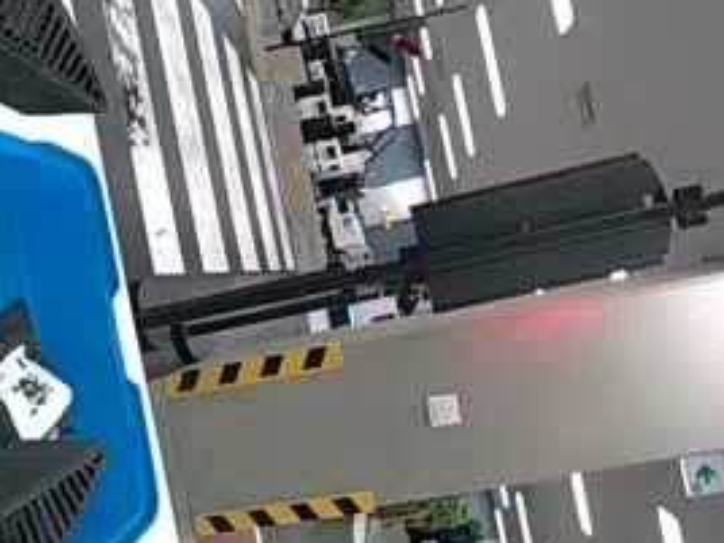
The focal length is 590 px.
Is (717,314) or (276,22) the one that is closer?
(717,314)

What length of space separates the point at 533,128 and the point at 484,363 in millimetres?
4035

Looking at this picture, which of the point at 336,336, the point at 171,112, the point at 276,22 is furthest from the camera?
the point at 276,22

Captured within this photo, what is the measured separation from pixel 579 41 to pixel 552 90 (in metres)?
0.761

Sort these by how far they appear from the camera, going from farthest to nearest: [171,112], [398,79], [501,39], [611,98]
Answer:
1. [398,79]
2. [501,39]
3. [611,98]
4. [171,112]

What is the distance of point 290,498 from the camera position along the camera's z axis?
97.69 inches

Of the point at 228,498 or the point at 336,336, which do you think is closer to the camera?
the point at 228,498

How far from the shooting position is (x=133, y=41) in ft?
9.688

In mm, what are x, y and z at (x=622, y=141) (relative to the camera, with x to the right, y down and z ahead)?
(1691, -847, 3946)

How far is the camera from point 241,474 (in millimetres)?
2490

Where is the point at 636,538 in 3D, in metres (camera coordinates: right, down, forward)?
(2.212, 2.174, 4.891)

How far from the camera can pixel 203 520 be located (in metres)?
2.496

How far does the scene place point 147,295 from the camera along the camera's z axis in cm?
251.6

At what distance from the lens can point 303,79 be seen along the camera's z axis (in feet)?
23.854

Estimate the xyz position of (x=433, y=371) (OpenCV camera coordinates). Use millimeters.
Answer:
(292, 416, 2467)

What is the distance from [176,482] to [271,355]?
0.671 m

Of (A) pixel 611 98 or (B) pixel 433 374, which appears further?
(A) pixel 611 98

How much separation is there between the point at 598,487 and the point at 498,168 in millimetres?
3977

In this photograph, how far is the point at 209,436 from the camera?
2.499m

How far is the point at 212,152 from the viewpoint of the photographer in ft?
13.256

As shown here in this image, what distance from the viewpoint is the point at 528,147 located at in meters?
6.135

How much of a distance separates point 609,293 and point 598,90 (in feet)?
7.312

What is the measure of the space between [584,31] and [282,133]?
4359mm
